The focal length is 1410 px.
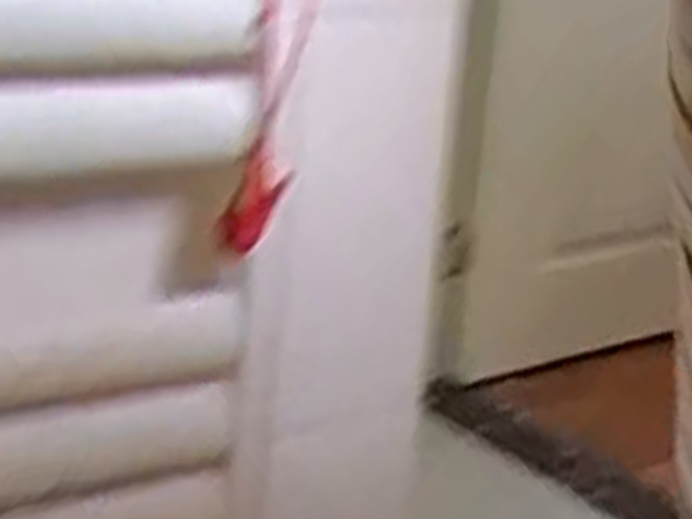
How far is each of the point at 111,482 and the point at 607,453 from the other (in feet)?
5.243

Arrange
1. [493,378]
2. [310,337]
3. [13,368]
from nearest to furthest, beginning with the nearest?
[13,368], [310,337], [493,378]

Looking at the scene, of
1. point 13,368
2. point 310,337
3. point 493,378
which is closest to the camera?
point 13,368

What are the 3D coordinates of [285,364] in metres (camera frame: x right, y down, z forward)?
(-0.040, 0.069, 0.928)

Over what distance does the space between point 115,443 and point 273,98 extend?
0.763ft

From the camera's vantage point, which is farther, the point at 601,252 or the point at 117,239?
the point at 601,252

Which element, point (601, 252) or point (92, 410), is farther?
point (601, 252)

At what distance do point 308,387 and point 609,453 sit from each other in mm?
1481

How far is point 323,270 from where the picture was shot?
0.942 m

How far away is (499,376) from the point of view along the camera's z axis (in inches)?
101.10

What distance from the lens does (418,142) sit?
101.4 centimetres

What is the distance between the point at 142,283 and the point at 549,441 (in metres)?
1.528

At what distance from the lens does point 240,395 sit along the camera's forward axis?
2.936ft

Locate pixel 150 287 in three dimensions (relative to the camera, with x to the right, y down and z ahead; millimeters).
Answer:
(-122, 18, 880)

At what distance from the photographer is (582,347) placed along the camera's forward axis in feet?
8.863

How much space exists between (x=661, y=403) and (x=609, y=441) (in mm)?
160

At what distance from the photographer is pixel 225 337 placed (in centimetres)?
88.8

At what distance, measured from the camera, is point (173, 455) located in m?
0.886

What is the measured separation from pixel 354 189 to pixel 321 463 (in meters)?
0.202

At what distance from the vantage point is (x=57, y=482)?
2.775 ft

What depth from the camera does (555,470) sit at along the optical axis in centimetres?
227.9

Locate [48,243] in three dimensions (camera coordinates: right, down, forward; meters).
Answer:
(-0.178, -0.009, 0.843)

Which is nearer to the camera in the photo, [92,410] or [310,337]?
[92,410]
